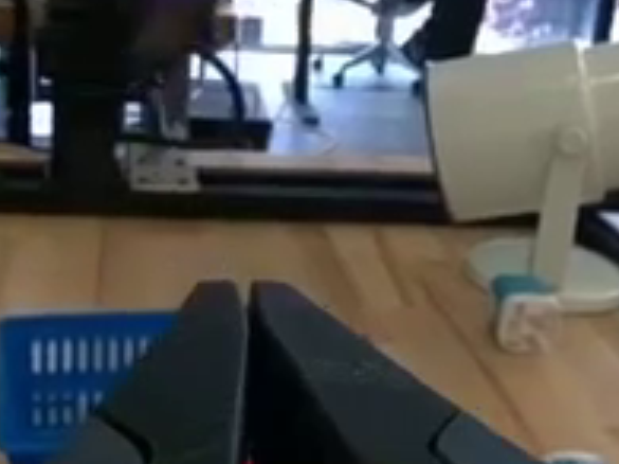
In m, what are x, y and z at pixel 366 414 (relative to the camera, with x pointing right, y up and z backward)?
(0.004, -0.013, -0.077)

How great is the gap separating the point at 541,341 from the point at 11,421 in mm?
315

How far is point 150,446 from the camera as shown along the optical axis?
0.070 m

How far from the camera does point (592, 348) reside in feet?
2.066

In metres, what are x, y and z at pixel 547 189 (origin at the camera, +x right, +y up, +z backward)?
(0.142, 0.027, -0.654)

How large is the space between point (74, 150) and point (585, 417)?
39.6cm

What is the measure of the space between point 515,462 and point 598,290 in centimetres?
63.8

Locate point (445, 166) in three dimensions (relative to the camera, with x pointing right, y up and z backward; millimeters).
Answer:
(82, 42, -662)

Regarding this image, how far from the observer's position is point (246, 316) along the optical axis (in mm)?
96

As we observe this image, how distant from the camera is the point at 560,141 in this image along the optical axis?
0.640 metres

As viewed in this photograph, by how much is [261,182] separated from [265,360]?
733mm

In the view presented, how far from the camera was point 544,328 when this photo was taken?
0.614 metres

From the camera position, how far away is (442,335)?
2.059 feet

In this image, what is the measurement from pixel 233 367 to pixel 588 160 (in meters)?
0.591

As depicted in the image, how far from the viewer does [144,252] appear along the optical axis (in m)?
0.701

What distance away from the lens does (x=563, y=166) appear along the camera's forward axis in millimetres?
646

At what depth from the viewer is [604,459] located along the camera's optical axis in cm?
51.9
